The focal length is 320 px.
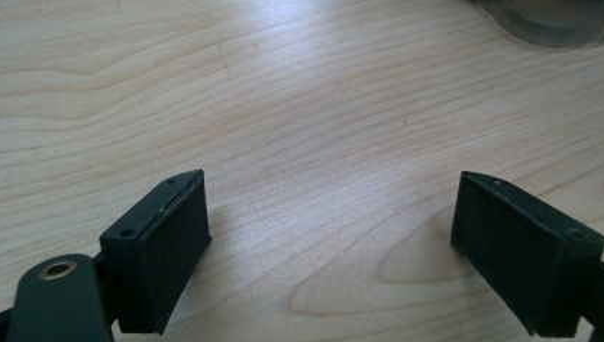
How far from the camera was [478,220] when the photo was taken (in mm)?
79

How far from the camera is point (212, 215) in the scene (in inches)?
4.18

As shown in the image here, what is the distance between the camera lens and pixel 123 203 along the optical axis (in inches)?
4.25

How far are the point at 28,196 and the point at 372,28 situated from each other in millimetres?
157

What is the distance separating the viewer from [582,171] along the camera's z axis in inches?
4.47

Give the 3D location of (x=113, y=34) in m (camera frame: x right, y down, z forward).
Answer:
(-0.090, -0.065, 0.149)

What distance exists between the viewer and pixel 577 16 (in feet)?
0.494

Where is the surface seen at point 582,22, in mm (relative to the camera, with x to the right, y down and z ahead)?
(134, -71, 149)

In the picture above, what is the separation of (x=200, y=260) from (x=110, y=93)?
84mm

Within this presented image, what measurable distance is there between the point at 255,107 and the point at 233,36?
0.045 metres

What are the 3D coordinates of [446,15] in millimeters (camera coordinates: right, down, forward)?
(72, -78, 156)

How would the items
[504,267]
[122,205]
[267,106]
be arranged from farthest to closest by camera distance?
[267,106], [122,205], [504,267]

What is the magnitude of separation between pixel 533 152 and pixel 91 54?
191 millimetres

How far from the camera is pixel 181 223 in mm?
76

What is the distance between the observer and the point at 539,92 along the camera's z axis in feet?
0.432

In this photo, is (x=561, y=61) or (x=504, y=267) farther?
(x=561, y=61)

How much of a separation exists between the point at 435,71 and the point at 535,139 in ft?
0.157

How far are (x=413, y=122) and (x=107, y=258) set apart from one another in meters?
0.110

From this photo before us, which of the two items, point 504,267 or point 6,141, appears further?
point 6,141

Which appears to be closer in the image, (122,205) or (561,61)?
(122,205)

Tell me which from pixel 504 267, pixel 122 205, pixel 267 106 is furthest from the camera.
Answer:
pixel 267 106

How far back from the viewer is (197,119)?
0.125 metres

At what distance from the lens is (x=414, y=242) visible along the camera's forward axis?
0.101m
